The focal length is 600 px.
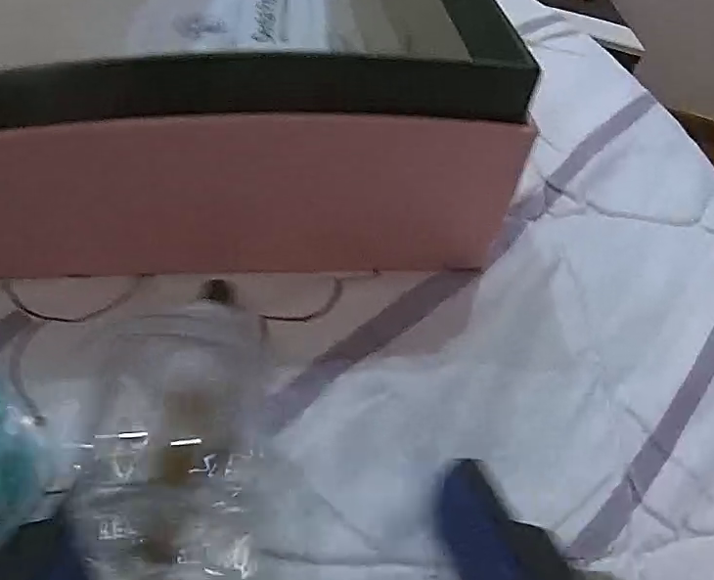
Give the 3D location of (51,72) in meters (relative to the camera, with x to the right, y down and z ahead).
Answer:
(-0.054, -0.040, 0.094)

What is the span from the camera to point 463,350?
0.443 ft

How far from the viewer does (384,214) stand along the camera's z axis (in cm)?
13.2

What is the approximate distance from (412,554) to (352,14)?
0.190 m

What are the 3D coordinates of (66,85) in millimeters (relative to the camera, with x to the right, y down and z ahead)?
(-52, -38, 97)

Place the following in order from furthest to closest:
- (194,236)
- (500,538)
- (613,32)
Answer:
1. (613,32)
2. (194,236)
3. (500,538)

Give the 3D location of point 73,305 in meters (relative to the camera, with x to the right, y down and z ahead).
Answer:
(-0.066, 0.003, 0.130)

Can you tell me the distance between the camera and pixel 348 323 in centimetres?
13.6

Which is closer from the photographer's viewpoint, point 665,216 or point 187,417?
point 187,417

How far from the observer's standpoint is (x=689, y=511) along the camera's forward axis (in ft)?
0.384

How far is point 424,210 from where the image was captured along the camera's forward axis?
0.133 metres

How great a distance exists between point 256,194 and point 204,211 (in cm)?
1.2

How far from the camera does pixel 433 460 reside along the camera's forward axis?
11.8cm

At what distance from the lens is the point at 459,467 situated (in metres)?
0.108

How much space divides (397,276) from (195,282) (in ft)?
0.158

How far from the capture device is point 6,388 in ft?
0.373

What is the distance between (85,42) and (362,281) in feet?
0.464

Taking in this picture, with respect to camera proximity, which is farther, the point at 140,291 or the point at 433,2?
the point at 433,2

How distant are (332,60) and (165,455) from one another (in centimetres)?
7.7

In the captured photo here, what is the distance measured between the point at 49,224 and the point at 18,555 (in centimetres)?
7.4

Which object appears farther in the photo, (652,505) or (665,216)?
(665,216)

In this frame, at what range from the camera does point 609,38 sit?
92.4 cm

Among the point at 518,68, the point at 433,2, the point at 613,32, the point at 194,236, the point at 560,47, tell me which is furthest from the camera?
the point at 613,32
